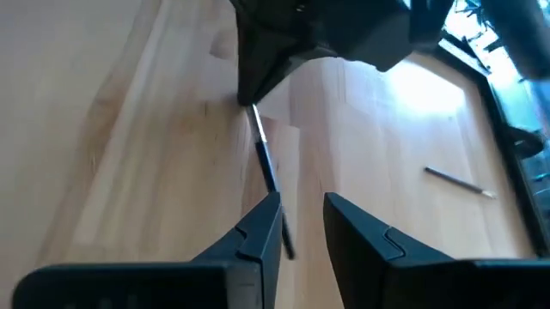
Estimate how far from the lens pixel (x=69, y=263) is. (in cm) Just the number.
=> 13.7
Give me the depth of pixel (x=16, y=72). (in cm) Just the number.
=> 15.3
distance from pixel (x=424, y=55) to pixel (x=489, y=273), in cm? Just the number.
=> 47.0
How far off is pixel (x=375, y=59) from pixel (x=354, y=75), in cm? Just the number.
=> 17.8
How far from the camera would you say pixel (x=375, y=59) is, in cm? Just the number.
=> 14.2
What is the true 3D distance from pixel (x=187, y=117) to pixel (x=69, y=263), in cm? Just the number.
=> 10.6
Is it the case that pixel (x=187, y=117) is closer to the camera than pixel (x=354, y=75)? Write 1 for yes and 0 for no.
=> 1
